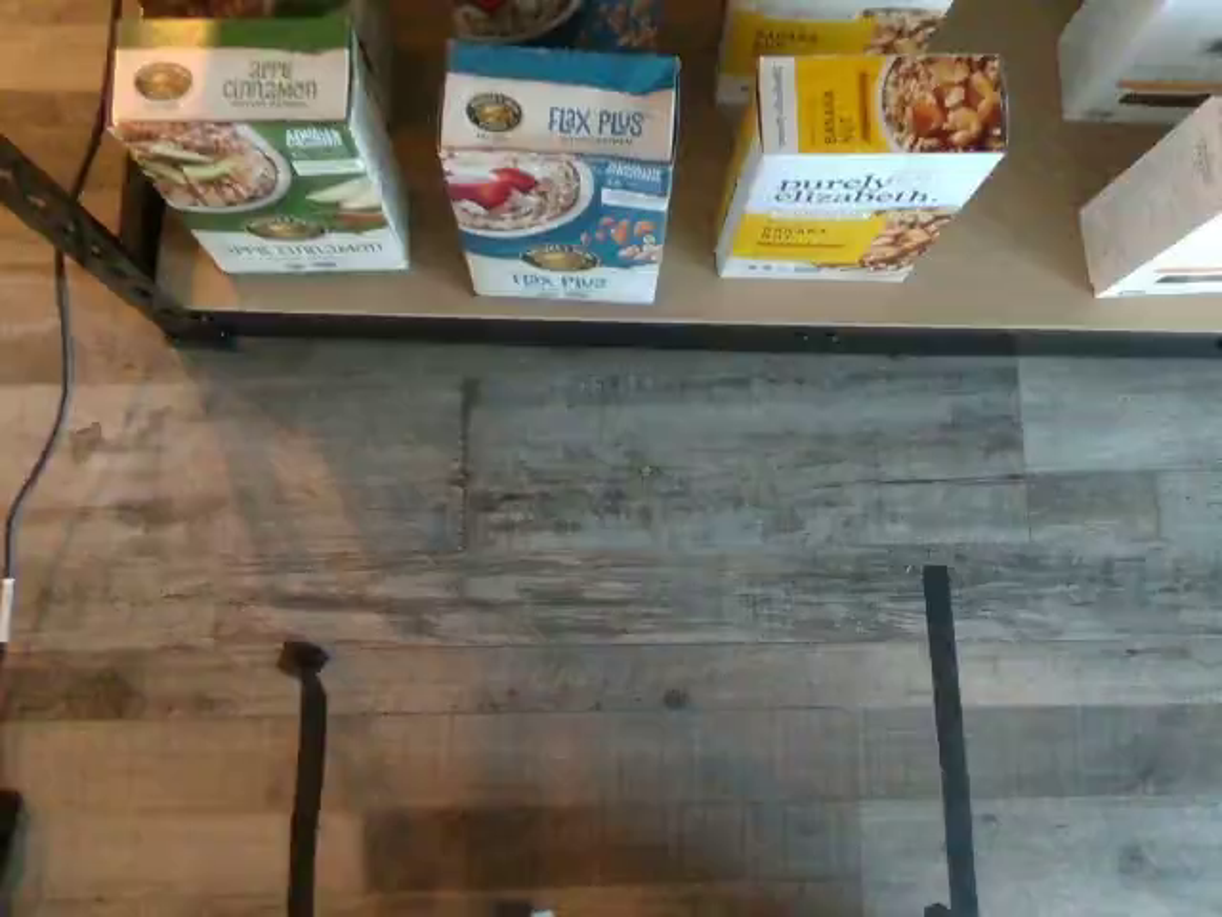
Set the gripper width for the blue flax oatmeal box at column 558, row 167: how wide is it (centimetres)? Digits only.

12.1

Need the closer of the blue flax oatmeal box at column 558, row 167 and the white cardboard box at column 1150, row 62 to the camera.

blue flax oatmeal box

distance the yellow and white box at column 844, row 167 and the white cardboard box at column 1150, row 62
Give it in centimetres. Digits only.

26.9

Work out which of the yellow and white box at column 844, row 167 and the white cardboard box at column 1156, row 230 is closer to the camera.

yellow and white box

